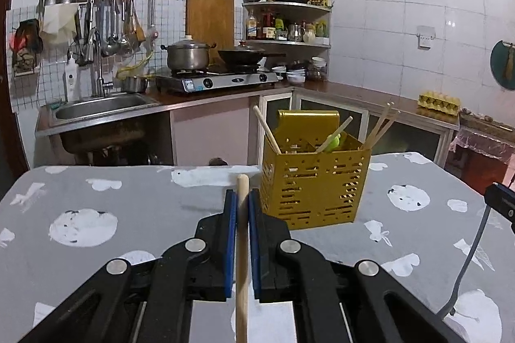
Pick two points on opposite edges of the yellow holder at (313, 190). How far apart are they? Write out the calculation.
True span: about 18.5 cm
Edge pixels: (313, 228), (318, 110)
Span in pixels = sqrt((318 - 313)^2 + (228 - 110)^2) = 118 px
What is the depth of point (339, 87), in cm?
177.8
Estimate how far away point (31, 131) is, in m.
1.10
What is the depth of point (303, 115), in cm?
38.3
